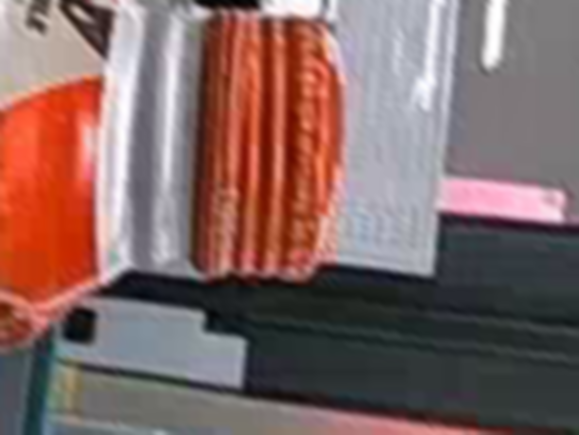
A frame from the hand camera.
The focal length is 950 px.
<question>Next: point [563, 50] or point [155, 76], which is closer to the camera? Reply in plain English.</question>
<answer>Point [155, 76], by the look of it.</answer>
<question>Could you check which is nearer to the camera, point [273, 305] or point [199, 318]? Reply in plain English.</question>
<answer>Point [273, 305] is closer.</answer>
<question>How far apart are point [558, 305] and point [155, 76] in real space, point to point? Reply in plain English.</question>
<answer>Around 1.50 m.</answer>
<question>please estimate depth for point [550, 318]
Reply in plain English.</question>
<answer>Close to 1.55 m.</answer>
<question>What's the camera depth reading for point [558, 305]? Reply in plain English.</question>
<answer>I'd say 1.57 m.</answer>
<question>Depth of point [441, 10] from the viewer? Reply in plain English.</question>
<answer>1.59 m from the camera.</answer>
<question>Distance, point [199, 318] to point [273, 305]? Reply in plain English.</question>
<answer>That's roughly 0.80 m.</answer>
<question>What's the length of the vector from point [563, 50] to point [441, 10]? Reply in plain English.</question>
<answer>Straight line: 3.82 m.</answer>
